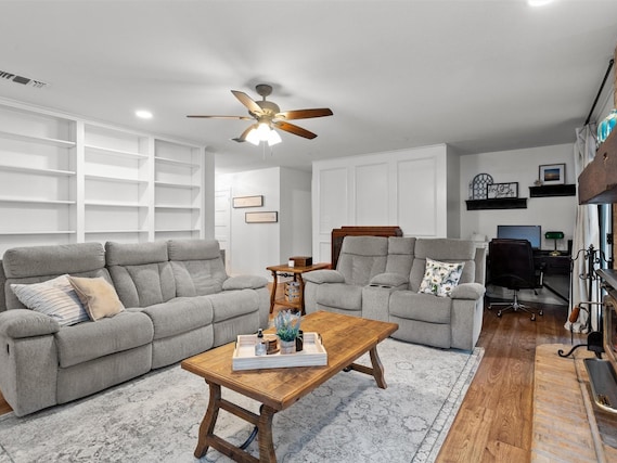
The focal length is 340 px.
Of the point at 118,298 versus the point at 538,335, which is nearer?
the point at 118,298

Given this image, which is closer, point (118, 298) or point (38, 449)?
point (38, 449)

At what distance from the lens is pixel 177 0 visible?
1853 millimetres

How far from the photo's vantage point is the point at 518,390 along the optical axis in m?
2.45

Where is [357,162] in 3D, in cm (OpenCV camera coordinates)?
(86, -121, 597)

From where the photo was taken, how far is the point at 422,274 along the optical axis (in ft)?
12.9

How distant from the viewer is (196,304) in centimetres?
311

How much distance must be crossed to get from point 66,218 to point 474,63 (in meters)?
4.32

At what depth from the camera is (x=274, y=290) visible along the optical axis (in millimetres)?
4934

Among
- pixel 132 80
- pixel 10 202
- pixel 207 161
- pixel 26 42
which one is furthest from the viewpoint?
pixel 207 161

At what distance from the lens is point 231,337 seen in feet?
11.2

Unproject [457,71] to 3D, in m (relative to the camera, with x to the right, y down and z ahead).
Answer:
(1.17, -1.26, 2.68)

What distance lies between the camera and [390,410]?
2211mm

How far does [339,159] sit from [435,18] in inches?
163

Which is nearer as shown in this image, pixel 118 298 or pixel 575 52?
pixel 575 52

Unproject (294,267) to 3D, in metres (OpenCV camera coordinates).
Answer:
(-0.20, 0.51, 4.91)

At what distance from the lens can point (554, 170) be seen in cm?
510

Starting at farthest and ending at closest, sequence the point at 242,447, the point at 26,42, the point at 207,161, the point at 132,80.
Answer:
the point at 207,161, the point at 132,80, the point at 26,42, the point at 242,447

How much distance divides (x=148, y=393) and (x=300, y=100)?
2.77 m

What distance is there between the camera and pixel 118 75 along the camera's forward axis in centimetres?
276

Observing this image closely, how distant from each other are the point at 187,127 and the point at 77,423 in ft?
10.7

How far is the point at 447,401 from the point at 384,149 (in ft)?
13.1

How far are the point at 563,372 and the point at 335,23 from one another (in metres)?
2.66
